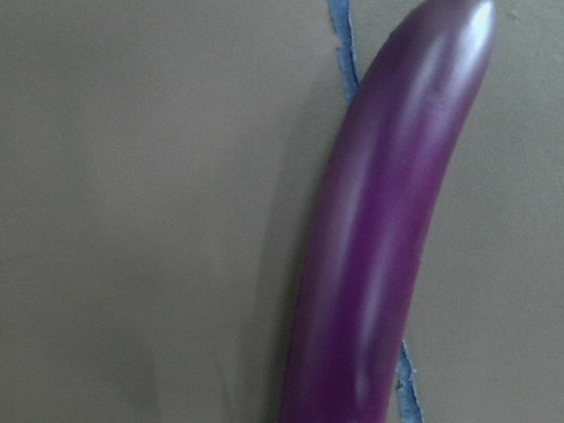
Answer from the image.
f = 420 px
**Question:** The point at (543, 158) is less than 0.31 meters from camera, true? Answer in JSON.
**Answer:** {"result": true}

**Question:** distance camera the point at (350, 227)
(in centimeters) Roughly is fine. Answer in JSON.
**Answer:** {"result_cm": 14}

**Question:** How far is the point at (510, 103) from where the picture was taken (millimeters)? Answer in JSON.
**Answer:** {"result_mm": 184}

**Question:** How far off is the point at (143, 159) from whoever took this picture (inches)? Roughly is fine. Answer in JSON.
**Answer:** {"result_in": 7}

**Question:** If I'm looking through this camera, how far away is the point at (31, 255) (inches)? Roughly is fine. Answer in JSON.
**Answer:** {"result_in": 6}

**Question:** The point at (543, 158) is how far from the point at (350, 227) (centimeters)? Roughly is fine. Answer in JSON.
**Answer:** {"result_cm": 11}

